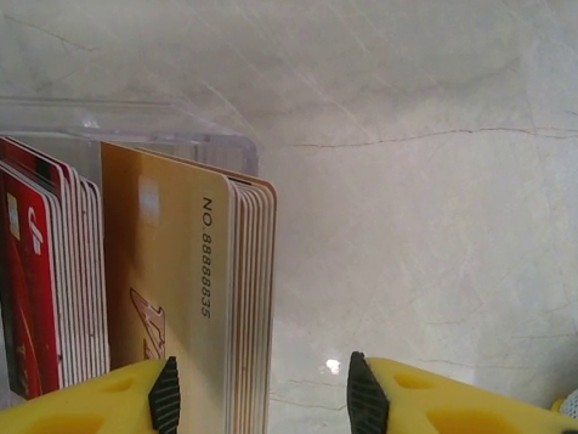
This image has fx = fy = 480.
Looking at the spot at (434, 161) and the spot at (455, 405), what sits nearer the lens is the spot at (455, 405).
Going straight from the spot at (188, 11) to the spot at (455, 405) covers 12.8cm.
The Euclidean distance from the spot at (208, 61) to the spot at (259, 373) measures 10.0cm.
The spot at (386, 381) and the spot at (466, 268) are 11.1cm apart.
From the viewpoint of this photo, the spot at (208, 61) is 14.8cm away.
